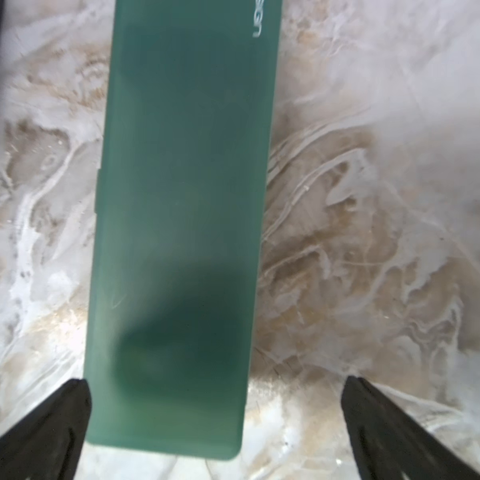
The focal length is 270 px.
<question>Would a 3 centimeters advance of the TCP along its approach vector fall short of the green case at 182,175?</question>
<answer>yes</answer>
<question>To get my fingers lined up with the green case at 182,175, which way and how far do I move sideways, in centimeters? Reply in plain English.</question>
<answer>Around 1.5 centimeters to the left.</answer>
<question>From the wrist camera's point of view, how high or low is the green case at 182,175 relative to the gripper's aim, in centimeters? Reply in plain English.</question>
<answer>The green case at 182,175 is 6.0 centimeters up.</answer>
